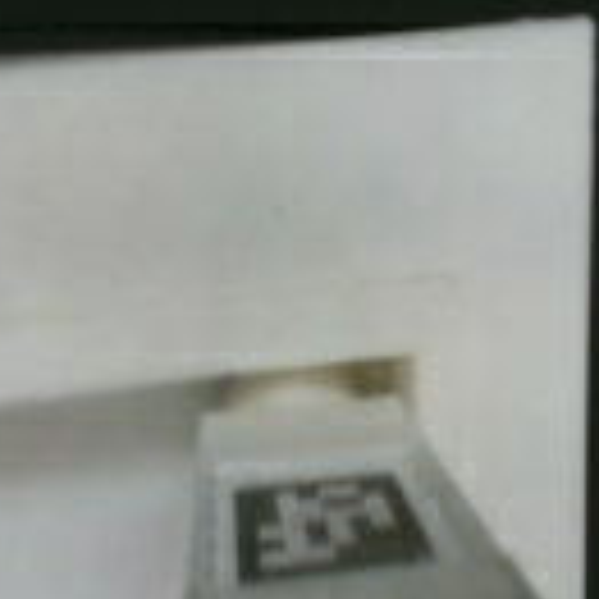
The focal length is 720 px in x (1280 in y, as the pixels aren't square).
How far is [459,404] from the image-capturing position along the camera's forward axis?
11.1cm

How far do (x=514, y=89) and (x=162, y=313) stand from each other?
0.055 metres

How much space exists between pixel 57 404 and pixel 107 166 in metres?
0.041

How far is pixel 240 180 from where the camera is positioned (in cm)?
10.6

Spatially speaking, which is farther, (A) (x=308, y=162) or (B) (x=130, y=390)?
(B) (x=130, y=390)

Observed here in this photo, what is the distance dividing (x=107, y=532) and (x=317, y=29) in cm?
6.7

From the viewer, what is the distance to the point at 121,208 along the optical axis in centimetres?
10.6

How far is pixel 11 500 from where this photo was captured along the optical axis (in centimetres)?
13.7

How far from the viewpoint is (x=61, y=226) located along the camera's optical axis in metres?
0.106

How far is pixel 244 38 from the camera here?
131mm

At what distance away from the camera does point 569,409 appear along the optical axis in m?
0.112

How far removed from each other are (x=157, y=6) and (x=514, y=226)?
2.60 inches

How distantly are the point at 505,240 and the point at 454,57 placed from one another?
0.057 feet

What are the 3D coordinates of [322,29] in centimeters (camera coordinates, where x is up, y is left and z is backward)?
(2.8, -0.4, -13.2)

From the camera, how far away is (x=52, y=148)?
10.5 cm

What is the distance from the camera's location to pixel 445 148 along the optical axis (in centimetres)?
10.7

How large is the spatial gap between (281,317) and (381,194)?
0.060 ft

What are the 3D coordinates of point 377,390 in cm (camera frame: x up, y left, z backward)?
(-0.8, -1.2, -11.1)

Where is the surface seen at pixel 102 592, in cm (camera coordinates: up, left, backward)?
(-3.2, 3.8, -14.0)

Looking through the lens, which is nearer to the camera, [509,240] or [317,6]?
[509,240]

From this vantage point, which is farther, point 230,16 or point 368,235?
point 230,16
